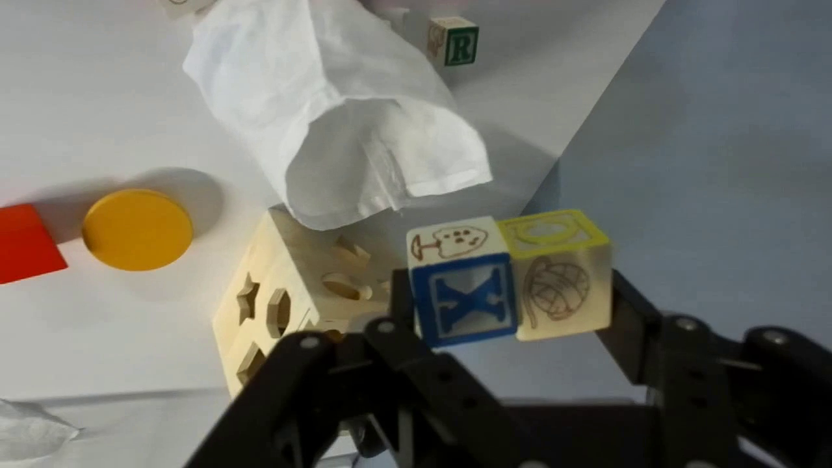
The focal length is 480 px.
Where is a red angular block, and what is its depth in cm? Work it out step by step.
Position in the image: (30, 255)
Opposite edges: (16, 205), (34, 276)
Apparent span = √((34 - 16)² + (276 - 205)²) = 73 px
Real span ≈ 4.9 cm
Distance = focal length × real span / apparent span = 480 × 4.9 / 73 = 32.2 cm
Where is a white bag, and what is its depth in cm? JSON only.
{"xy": [322, 88], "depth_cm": 21.3}
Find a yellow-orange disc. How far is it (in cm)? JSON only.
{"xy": [137, 223], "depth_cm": 35.5}
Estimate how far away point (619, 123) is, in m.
0.50
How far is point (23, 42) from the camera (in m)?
0.28
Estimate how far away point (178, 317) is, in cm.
44.8
